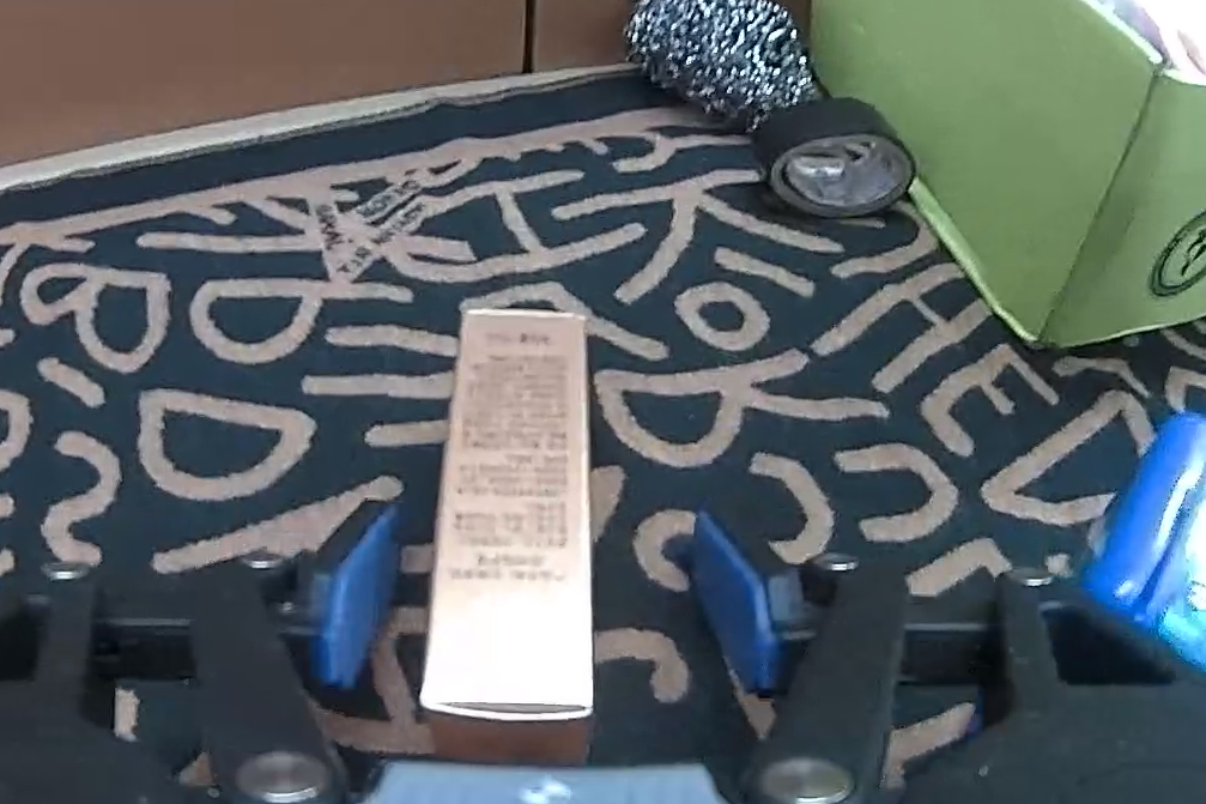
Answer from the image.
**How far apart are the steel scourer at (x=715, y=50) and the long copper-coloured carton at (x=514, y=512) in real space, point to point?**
7.3 in

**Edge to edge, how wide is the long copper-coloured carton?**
0.9 in

